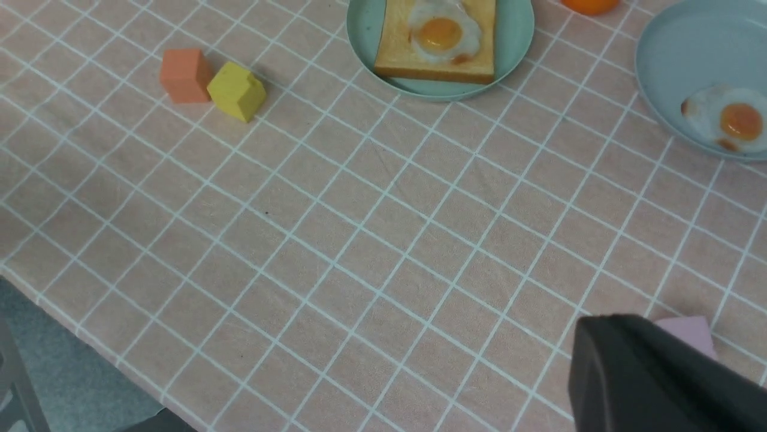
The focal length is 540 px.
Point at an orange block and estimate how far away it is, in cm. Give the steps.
Position in the image: (184, 69)
Opposite edges: (186, 48), (186, 102)
Size in pixels = 102 - 48 = 54 px
Physical size: about 5.0 cm
Distance = focal length * physical size / size in pixels = 540 * 5.0 / 54 = 50.0 cm
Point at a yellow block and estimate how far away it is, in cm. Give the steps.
Position in the image: (235, 89)
Opposite edges: (222, 111), (251, 73)
Size in pixels = sqrt((251 - 222)^2 + (111 - 73)^2) = 48 px
Physical size: about 4.7 cm
Distance = focal length * physical size / size in pixels = 540 * 4.7 / 48 = 52.9 cm
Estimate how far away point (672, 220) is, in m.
0.476
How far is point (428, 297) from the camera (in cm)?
45.7
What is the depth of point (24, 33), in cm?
57.6
